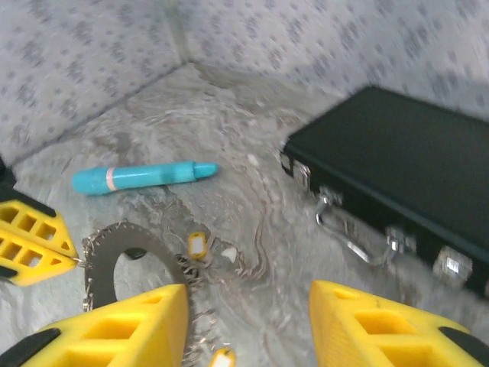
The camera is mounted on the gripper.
The teal pen-like stick at x=145, y=176 lies ahead of the gripper tips, along the gripper axis, by 14 in.
To bring the tool in line with the teal pen-like stick at x=145, y=176, nudge it left.
